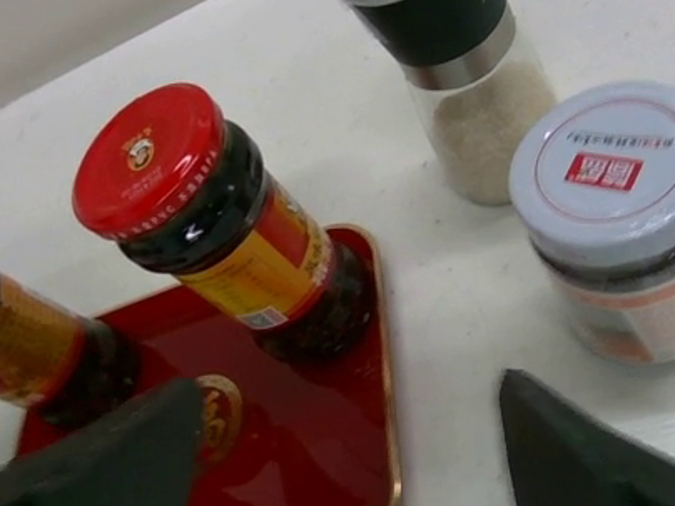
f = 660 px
1. In this image, is the tray at (x=318, y=498) over 20 cm away from the camera? Answer yes or no.
yes
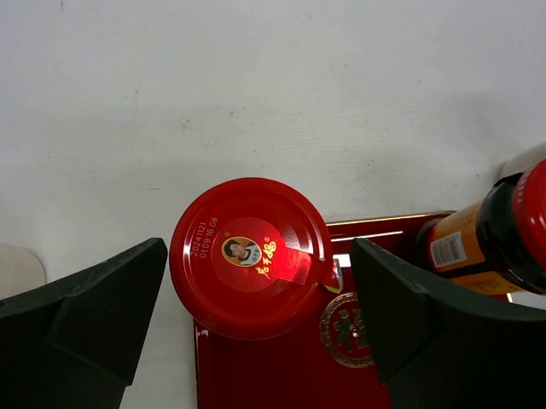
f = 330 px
2. In this image, is the surface at (x=357, y=208) over 20 cm away from the camera? Answer yes or no.
yes
